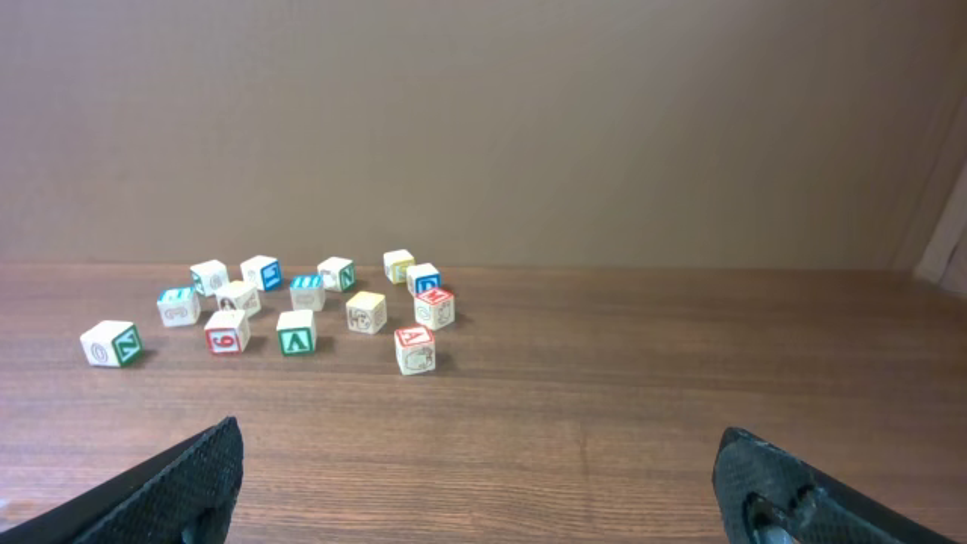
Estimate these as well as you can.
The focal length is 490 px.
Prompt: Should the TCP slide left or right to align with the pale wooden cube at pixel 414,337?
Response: left

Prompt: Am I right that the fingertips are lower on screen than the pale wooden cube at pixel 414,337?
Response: yes

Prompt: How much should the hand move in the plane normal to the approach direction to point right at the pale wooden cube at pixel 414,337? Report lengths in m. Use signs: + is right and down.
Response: (-0.058, 0.162)

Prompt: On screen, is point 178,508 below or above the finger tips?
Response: below

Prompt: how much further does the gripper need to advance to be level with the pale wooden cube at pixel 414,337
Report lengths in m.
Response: 0.296

